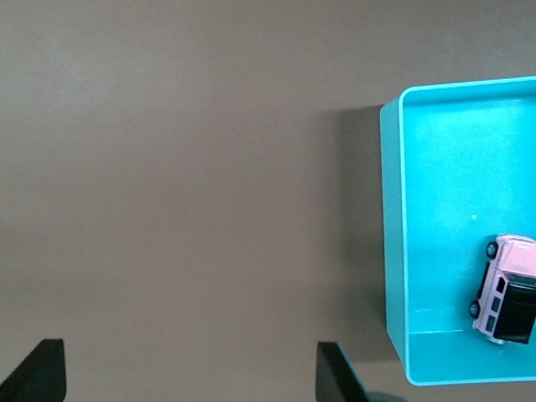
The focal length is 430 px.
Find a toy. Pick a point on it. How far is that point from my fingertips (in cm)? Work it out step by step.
Where the fingertips would meet: pixel (194, 351), depth ≈ 16.4 cm
Toy: pixel (504, 309), depth ≈ 49.5 cm
Forward = object depth − fingertip depth = 49.5 − 16.4 = 33.1 cm
Right of the fingertips ≈ 33.9 cm
Down from the fingertips ≈ 7.3 cm
Total distance = √(forward² + right² + down²) = √(33.1² + 33.9² + 7.3²) = 47.9 cm
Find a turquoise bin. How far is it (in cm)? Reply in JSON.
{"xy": [477, 154], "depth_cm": 52.2}
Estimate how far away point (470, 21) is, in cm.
50.2
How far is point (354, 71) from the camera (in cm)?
51.8
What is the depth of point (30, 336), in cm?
59.0
